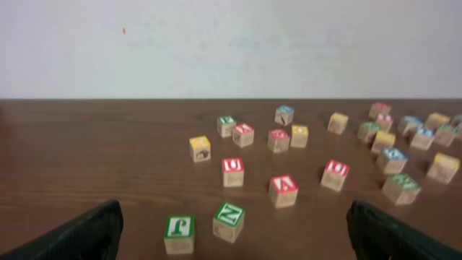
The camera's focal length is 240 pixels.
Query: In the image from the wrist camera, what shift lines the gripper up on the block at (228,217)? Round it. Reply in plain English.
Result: 0.00 m left and 0.14 m down to line up with the block at (228,217).
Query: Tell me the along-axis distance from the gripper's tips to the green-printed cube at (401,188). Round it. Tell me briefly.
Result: Roughly 0.18 m.
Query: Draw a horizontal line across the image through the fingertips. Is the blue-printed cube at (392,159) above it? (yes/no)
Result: Yes.
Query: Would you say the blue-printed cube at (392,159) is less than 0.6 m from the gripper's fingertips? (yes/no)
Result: Yes
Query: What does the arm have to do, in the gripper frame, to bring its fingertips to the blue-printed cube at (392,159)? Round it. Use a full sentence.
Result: It's 0.26 m right, 0.14 m down and 0.25 m forward in the gripper's frame.
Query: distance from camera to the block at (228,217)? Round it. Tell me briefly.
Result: Its depth is about 0.27 m.
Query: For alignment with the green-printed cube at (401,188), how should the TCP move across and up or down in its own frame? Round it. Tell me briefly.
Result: It's 0.23 m right and 0.14 m down.
